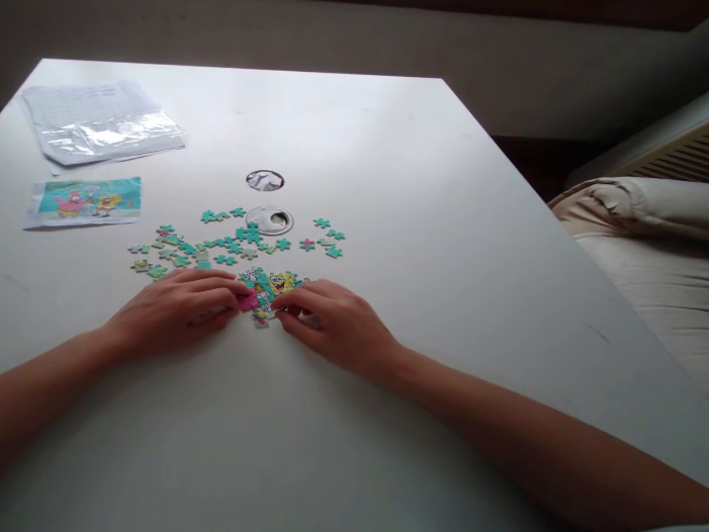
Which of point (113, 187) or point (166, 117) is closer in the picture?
point (113, 187)

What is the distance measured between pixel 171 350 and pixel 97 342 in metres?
0.066

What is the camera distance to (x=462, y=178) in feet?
2.015

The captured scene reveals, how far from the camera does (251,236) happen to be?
401 millimetres

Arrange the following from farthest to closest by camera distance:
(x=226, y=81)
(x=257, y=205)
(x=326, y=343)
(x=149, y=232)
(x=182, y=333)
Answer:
(x=226, y=81)
(x=257, y=205)
(x=149, y=232)
(x=326, y=343)
(x=182, y=333)

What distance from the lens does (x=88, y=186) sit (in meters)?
0.353

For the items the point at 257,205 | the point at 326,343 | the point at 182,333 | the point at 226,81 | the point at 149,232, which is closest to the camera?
the point at 182,333

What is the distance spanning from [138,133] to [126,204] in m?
0.194

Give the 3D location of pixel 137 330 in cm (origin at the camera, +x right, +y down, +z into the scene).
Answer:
(-19.0, 8.0, 24.6)

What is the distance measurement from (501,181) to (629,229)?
92.8 cm

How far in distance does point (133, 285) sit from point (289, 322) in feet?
0.620

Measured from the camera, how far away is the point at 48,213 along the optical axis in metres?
0.315

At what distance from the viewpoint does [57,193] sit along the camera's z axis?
1.085ft

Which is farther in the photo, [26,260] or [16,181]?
[16,181]

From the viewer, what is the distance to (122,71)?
0.486 meters

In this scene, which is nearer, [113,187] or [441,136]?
[113,187]

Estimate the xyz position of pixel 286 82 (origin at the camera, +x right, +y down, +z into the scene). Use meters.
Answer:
(-0.139, -0.531, 0.635)

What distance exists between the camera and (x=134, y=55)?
0.973m

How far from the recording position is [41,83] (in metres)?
0.412

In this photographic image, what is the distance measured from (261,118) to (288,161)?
163mm

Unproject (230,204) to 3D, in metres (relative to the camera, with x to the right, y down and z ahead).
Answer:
(-0.172, -0.115, 0.416)

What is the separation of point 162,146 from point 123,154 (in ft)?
0.214

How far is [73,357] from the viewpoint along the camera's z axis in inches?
8.66
